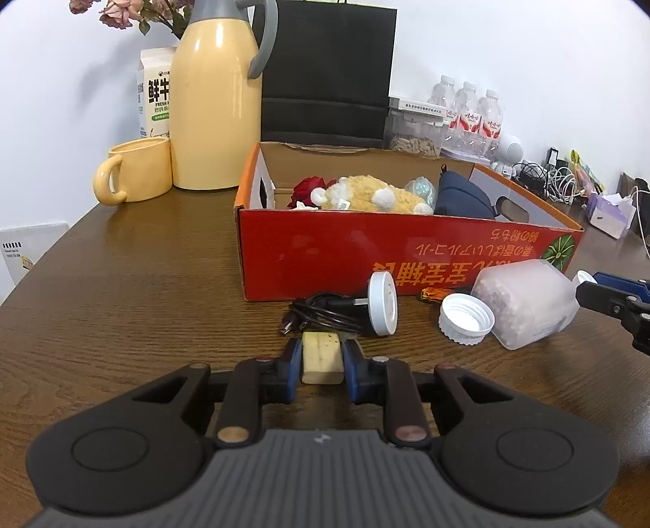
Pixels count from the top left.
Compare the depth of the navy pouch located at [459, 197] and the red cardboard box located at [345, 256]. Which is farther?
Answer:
That's the navy pouch.
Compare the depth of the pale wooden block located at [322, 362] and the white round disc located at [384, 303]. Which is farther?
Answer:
That's the white round disc.
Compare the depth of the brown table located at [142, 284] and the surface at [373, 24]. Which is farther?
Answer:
That's the surface at [373, 24].
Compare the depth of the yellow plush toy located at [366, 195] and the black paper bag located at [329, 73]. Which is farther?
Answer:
That's the black paper bag.
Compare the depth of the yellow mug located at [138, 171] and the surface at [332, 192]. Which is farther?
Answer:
That's the yellow mug located at [138, 171].
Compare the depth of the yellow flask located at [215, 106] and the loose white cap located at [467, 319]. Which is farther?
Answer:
That's the yellow flask.
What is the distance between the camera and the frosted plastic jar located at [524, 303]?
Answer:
The frosted plastic jar located at [524, 303] sits about 17.0 cm away.
